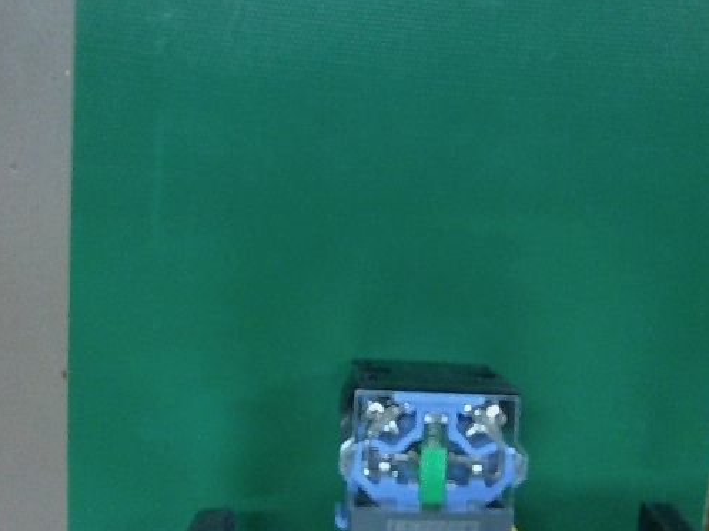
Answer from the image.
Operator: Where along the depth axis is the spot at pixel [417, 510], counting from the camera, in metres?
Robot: approx. 0.126 metres
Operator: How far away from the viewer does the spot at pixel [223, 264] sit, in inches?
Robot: approx. 5.7 inches
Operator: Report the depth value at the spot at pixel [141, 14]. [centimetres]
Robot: approx. 13.9 centimetres
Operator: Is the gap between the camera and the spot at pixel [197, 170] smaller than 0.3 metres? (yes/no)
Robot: yes
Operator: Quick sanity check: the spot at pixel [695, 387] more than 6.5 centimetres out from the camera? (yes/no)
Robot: yes
